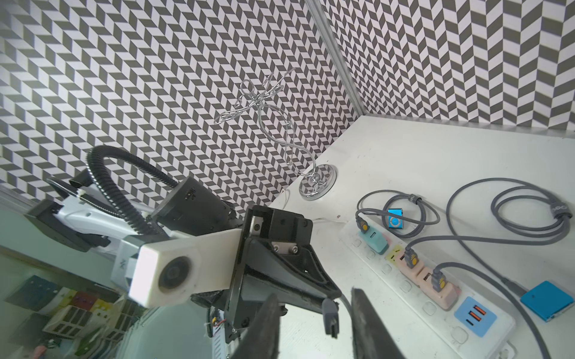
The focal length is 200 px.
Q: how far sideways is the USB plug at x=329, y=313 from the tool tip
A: 1.1 cm to the right
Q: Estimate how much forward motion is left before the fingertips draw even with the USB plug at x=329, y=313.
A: 1.0 cm
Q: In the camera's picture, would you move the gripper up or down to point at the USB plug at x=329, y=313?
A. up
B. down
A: B
